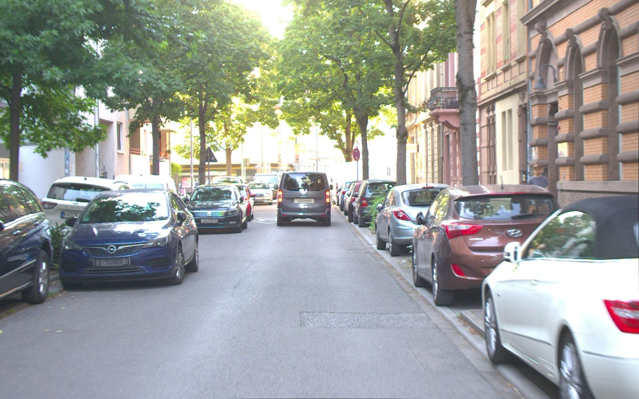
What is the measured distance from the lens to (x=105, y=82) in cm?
1711

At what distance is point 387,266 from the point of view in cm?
2092

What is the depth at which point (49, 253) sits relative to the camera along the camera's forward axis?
15.0m

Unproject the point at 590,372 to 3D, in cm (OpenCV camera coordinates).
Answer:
(151, 97, 630)

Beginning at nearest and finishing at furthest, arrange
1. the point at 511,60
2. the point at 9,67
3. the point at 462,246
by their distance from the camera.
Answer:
1. the point at 462,246
2. the point at 9,67
3. the point at 511,60

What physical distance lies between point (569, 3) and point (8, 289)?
705 inches

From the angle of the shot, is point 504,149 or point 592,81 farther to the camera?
point 504,149

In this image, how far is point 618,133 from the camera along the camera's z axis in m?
24.6

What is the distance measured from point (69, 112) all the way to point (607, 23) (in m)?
11.9

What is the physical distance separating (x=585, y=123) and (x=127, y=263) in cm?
1494

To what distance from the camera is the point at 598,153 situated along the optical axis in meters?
25.9

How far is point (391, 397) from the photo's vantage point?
8.15 m

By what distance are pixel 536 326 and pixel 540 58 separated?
1002 inches

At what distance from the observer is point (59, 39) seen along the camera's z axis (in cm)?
1637

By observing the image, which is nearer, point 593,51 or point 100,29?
point 100,29

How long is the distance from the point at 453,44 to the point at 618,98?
8.65 meters

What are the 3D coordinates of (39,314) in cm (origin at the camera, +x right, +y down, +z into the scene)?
(-340, 144, 1395)

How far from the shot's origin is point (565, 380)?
6.92m

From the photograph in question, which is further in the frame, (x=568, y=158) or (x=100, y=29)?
(x=568, y=158)

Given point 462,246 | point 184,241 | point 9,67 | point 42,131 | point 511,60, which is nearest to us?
point 462,246

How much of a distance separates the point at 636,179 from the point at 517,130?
13.7 m

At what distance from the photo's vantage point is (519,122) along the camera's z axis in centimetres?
3648

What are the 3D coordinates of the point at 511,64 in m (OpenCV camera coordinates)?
(6.41, -4.31, 37.71)
